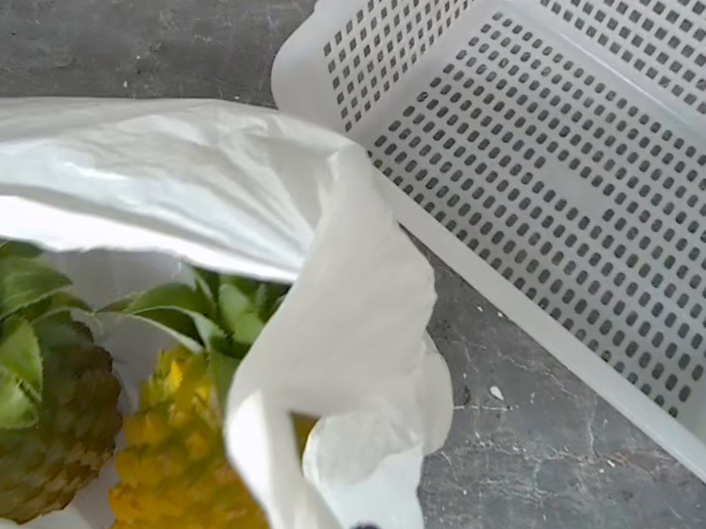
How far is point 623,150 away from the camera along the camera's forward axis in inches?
17.41

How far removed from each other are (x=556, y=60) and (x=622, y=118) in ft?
0.21

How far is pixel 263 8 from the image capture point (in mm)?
488

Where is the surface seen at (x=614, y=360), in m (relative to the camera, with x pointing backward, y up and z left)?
(-0.401, -0.053, -0.162)

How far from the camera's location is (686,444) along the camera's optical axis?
0.972ft

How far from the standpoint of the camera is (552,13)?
46.3 cm

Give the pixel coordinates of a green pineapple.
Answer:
[3, 406]

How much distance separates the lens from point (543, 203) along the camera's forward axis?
1.416ft

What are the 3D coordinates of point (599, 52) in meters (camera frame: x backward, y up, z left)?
(-0.458, 0.149, -0.184)

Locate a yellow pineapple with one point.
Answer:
[180,486]

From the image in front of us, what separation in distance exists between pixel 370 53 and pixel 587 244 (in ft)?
0.61

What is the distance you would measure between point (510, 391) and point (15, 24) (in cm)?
45.1

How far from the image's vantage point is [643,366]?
0.40 m

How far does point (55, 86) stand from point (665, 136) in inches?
17.74

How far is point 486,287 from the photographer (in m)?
0.32

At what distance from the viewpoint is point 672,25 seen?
41.1 cm
